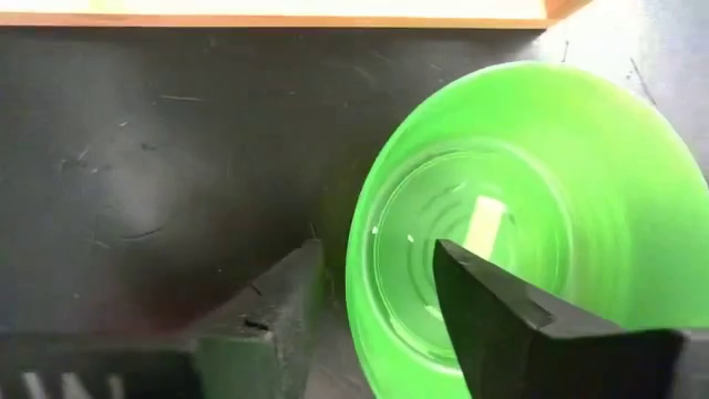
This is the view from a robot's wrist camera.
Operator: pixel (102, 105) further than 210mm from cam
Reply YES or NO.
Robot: NO
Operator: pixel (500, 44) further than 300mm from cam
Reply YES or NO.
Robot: NO
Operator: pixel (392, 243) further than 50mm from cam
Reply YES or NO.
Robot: YES
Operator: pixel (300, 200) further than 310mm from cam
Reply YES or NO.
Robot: NO
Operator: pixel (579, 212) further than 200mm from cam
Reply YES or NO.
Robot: NO
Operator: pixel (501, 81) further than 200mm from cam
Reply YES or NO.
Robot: NO
